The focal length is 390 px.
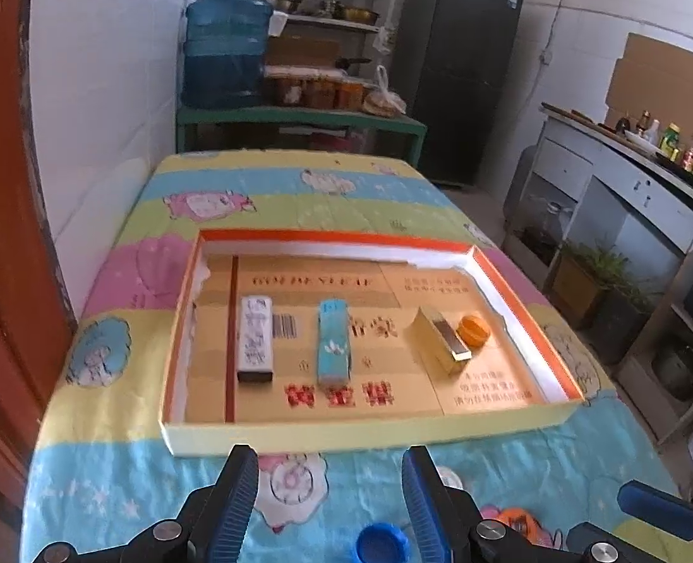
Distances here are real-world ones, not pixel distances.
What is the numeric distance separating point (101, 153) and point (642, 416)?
156.9 centimetres

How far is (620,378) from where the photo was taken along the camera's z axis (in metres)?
1.136

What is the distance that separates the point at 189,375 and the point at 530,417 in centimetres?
24.6

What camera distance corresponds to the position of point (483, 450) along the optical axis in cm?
23.7

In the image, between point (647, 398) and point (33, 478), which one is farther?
point (647, 398)

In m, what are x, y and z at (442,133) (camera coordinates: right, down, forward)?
(0.590, -0.938, 2.265)

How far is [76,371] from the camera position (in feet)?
0.763

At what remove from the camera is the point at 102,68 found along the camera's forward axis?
0.315 metres

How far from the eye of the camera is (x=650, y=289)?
3.777 ft

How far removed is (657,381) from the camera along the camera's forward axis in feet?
3.320

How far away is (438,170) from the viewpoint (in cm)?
240.8

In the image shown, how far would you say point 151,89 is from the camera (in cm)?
60.6

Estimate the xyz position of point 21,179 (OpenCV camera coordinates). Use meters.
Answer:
(-0.208, -0.080, 0.184)

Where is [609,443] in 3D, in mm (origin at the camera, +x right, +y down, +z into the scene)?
(233, 127, 261)

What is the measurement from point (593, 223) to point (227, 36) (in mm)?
1488

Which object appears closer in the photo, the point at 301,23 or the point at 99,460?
the point at 99,460

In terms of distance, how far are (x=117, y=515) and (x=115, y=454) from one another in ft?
0.134

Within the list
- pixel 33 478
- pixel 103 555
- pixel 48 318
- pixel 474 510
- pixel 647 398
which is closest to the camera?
pixel 103 555

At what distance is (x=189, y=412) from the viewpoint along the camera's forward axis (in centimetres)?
22.6

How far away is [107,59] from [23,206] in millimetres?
248

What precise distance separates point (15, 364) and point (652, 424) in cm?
155.6

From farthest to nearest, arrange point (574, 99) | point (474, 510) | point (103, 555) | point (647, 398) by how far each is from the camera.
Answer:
point (574, 99), point (647, 398), point (474, 510), point (103, 555)

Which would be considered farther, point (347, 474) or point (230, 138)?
point (230, 138)
